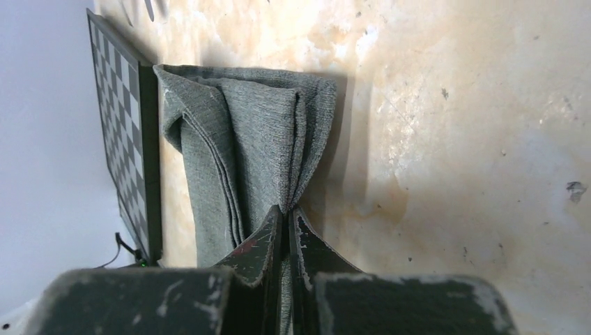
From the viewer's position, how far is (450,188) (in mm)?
103

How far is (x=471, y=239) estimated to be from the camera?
0.101m

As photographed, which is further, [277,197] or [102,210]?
[102,210]

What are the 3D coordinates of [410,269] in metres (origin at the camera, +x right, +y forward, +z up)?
(0.047, 0.121, -0.041)

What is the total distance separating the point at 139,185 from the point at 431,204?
401 mm

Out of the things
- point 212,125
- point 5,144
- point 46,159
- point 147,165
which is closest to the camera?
point 212,125

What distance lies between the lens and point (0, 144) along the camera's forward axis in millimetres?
571

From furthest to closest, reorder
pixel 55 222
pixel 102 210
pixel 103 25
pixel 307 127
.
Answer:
pixel 102 210 > pixel 55 222 > pixel 103 25 > pixel 307 127

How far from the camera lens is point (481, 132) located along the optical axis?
0.093 m

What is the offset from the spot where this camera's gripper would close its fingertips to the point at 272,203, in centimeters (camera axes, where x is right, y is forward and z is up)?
(-0.8, 1.2, 0.2)

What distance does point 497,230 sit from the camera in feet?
0.307

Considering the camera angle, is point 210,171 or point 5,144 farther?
point 5,144

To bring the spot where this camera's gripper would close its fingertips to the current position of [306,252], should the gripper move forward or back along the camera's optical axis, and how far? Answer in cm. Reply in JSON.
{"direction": "back", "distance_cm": 6.2}

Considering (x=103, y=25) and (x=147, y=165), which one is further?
(x=103, y=25)

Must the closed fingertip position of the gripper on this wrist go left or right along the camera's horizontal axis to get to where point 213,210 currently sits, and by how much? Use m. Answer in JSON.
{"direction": "left", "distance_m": 0.055}

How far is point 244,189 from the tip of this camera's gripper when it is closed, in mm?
50

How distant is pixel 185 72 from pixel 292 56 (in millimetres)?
100

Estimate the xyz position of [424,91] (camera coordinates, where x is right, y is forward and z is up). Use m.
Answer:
(0.045, 0.105, 0.027)

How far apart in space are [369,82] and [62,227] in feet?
2.701

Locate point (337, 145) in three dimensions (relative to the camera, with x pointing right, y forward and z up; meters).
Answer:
(0.020, 0.141, 0.011)

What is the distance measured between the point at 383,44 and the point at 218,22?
140 millimetres

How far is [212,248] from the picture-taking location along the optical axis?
0.233m

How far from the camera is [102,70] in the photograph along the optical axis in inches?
19.12

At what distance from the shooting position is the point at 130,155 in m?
0.427

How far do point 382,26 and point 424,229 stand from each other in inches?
3.07

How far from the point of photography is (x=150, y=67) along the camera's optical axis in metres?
0.323

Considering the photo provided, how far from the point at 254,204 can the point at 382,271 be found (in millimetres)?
85
